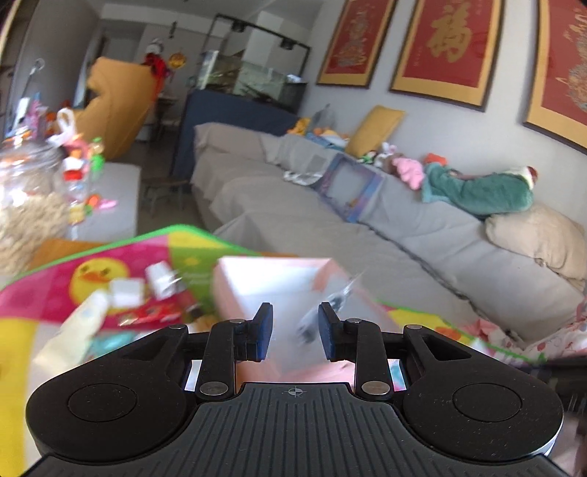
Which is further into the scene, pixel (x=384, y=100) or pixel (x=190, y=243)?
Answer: Pixel (x=384, y=100), it's more distant.
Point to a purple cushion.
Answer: I can't see the purple cushion here.
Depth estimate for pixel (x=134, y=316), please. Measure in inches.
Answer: Its depth is about 11 inches.
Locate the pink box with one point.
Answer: (x=270, y=283)
